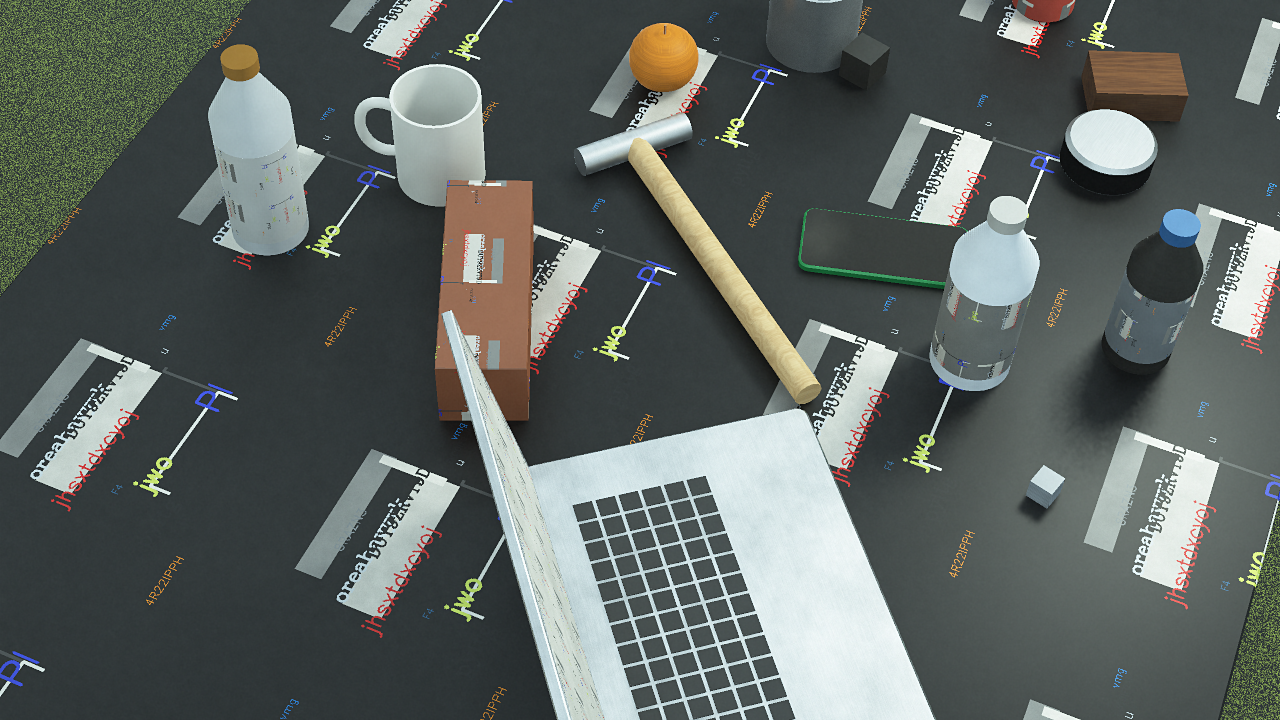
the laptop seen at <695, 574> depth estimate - 148 cm.
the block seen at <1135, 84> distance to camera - 181 cm.
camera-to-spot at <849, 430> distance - 159 cm.
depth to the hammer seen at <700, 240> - 168 cm.
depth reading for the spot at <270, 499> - 153 cm.
